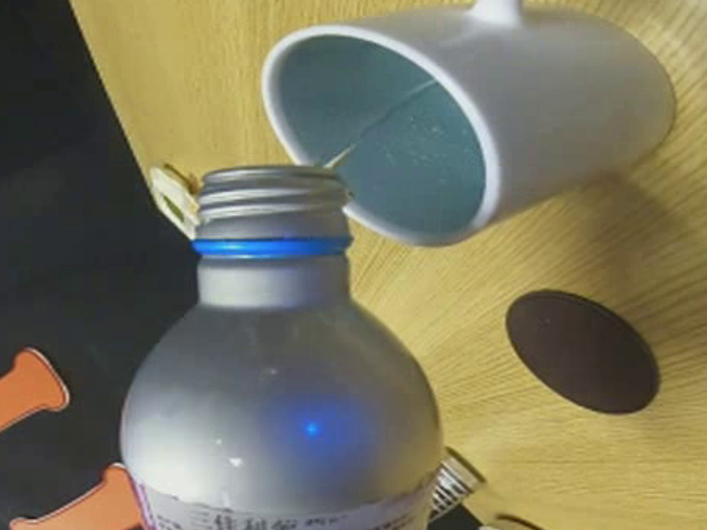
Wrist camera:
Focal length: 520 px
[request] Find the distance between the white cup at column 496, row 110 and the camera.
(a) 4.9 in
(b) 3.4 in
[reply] b
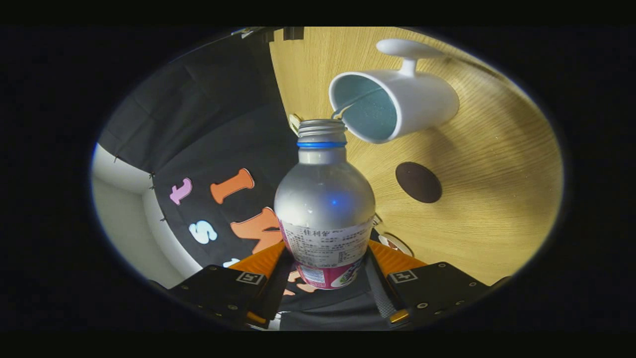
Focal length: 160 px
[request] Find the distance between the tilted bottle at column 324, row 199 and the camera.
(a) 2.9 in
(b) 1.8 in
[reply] a
